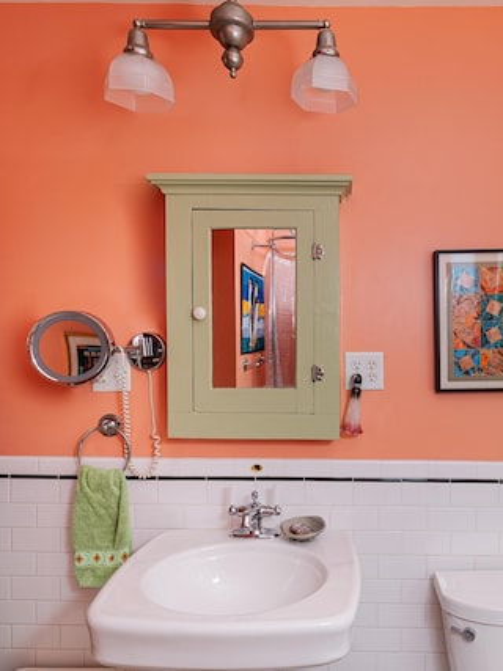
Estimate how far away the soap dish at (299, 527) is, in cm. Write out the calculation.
Edges: (279, 529), (325, 528)
Physical size ≈ 12.9 cm
Size in the image = √((325 - 279)² + (529 - 528)²) = 46 px
Focal length ≈ 530 px
Distance from the camera = focal length · physical size / size in the image = 530 · 12.9 / 46 = 148.6 cm
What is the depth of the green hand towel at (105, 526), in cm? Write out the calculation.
Edges: (100, 467), (100, 587)
Physical size ≈ 34.6 cm
Size in the image = 587 - 467 = 120 px
Distance from the camera = focal length · physical size / size in the image = 530 · 34.6 / 120 = 152.8 cm
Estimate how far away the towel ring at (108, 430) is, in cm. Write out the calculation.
Edges: (116, 415), (78, 467)
Physical size ≈ 19.2 cm
Size in the image = √((116 - 78)² + (467 - 415)²) = 64 px
Distance from the camera = focal length · physical size / size in the image = 530 · 19.2 / 64 = 159.0 cm
